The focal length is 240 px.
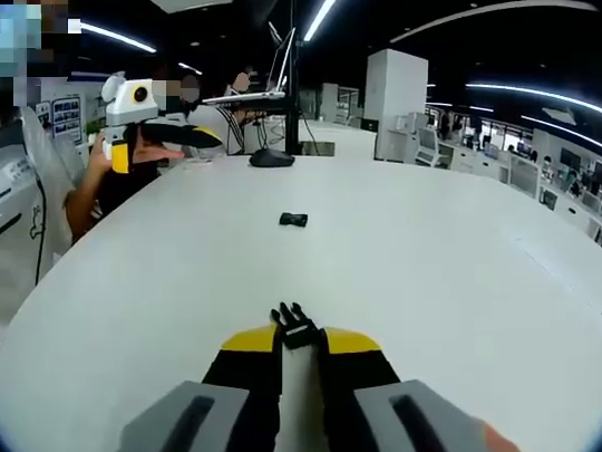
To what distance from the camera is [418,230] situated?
267 millimetres

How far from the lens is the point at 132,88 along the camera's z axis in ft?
0.708

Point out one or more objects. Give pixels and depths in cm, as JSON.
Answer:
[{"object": "dark computer mouse", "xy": [272, 157], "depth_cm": 50.9}]

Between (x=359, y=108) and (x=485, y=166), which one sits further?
(x=359, y=108)

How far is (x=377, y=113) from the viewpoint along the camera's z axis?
432.7 centimetres

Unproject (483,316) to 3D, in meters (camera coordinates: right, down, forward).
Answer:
(0.144, 0.071, 0.135)

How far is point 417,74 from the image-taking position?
146.57 inches

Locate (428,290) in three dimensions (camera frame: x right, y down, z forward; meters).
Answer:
(0.104, 0.053, 0.168)

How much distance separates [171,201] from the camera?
1.013ft

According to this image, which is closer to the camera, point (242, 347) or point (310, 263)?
point (242, 347)

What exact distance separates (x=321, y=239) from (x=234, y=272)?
0.095 m

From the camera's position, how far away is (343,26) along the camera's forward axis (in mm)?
3171

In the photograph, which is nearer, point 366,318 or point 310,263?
point 366,318

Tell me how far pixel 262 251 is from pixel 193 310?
0.087 metres

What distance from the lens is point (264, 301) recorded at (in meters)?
0.155

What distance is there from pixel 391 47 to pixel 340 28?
1172 millimetres

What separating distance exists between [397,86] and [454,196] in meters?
4.728

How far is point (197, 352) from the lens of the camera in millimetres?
111
